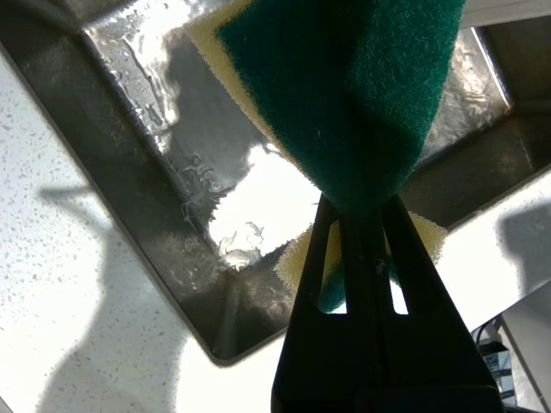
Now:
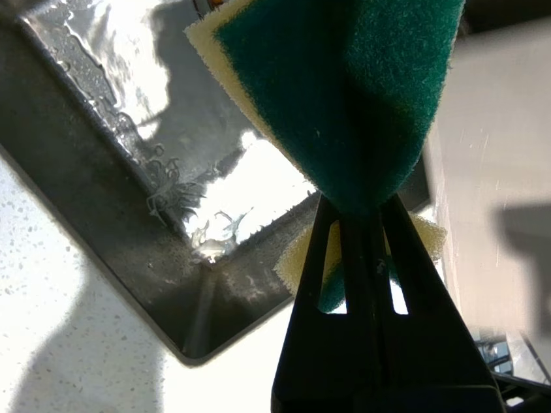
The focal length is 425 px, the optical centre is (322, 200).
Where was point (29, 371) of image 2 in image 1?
[70, 358]
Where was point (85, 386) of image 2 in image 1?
[120, 377]
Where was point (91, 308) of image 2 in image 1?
[134, 302]
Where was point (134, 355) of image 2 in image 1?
[169, 351]
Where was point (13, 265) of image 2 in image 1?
[68, 256]
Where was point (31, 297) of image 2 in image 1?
[81, 287]
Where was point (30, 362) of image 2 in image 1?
[72, 349]
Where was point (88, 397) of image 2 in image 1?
[122, 388]
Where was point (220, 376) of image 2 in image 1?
[247, 378]
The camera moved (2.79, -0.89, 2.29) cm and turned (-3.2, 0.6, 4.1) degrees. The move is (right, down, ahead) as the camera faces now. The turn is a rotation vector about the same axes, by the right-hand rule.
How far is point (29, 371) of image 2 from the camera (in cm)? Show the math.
Same point in image 1: (70, 358)
Lens distortion: small
With the camera's turn undone = (70, 358) rotated by (3.2, -0.6, -4.1) degrees = (80, 350)
Shift in x = 80 − 29 = 51 px
Pixels from centre = 80 − 322 = -242 px
Depth = (focal length × move right − pixels from centre × move ahead) ÷ shift = (425 × 2.79 − (-242) × 2.29) ÷ 51 = (1185.75 − (-554.18)) ÷ 51 = 1739.93 ÷ 51 = 34.1 cm
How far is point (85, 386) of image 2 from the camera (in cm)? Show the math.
Same point in image 1: (120, 377)
Lens distortion: small
With the camera's turn undone = (120, 377) rotated by (3.2, -0.6, -4.1) degrees = (131, 364)
Shift in x = 131 − 85 = 46 px
Pixels from centre = 131 − 322 = -191 px
Depth = (focal length × move right − pixels from centre × move ahead) ÷ shift = (425 × 2.79 − (-191) × 2.29) ÷ 46 = (1185.75 − (-437.39)) ÷ 46 = 1623.14 ÷ 46 = 35.3 cm
